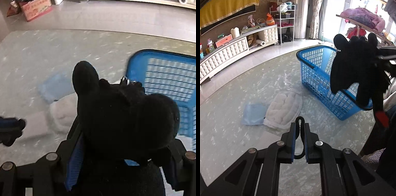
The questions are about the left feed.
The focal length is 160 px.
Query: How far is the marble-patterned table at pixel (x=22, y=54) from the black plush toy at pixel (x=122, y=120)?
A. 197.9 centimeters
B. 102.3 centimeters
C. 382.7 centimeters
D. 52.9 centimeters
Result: D.
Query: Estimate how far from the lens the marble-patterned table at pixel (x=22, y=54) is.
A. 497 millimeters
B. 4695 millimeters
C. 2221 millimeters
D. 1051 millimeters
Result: A.
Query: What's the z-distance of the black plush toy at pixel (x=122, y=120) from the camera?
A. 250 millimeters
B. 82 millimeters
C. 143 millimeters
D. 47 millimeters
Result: B.
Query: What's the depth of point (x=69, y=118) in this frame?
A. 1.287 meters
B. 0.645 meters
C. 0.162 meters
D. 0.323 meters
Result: D.
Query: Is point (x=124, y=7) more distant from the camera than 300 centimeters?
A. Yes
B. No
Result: B.
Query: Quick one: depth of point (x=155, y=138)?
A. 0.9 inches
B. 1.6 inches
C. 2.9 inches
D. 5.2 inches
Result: C.
